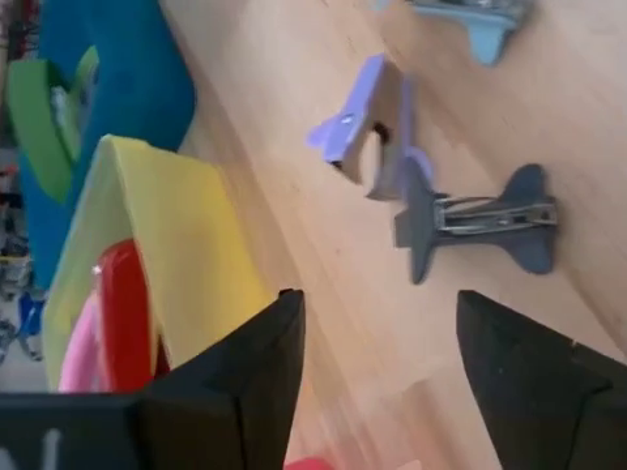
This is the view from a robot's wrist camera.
- Which is further off, the grey staple remover at pixel (473, 225) or pixel (7, 364)?
- Pixel (7, 364).
- What's the distance from my viewpoint to pixel (192, 204)?
- Approximately 259 mm.
- Who's farther from the camera here, pixel (358, 239) or the pale blue staple remover at pixel (480, 20)?
- Pixel (358, 239).
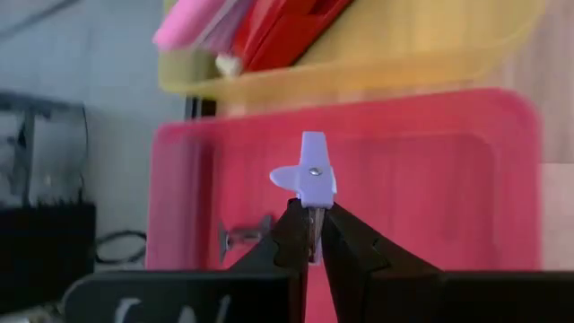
- Which is further off, pixel (500, 240) or the pale lilac staple remover at pixel (311, 176)?
- Pixel (500, 240).
- What's the distance from my viewpoint to pixel (98, 109)?
- Approximately 2117 mm.
- Who's farther from the camera here, pixel (506, 233) or pixel (101, 259)?
- Pixel (101, 259).
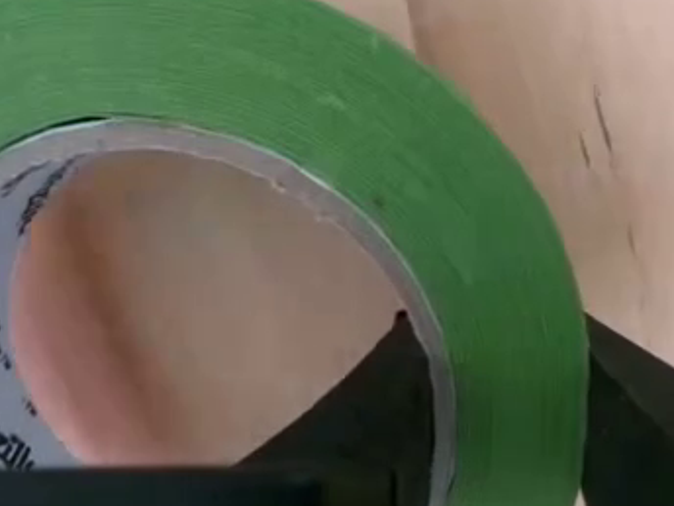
- Which is further off, the green tape roll at pixel (226, 232) or pixel (102, 146)?
- The green tape roll at pixel (226, 232).
- What's the distance from my viewpoint to pixel (161, 12)?
- Approximately 78 mm.
- Who's farther from the camera here, pixel (67, 416) or pixel (469, 495)?
- Pixel (67, 416).
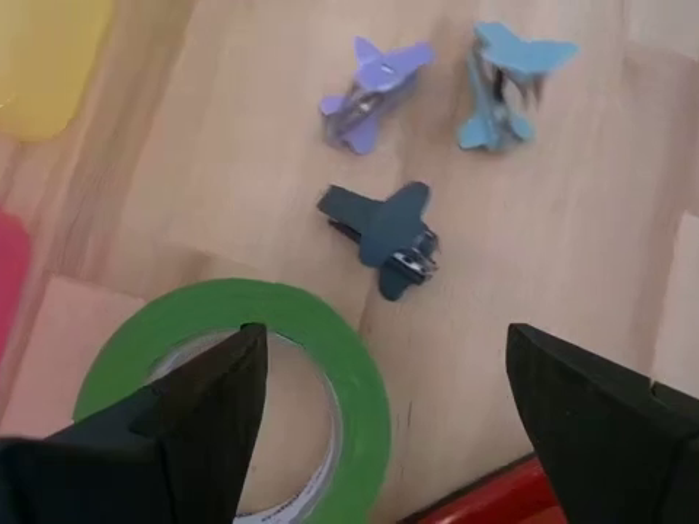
- What's the distance from my viewpoint to pixel (506, 92)?
- Approximately 226 mm.
- Who's farther from the camera here, pixel (552, 399) or pixel (661, 82)?
- Pixel (661, 82).
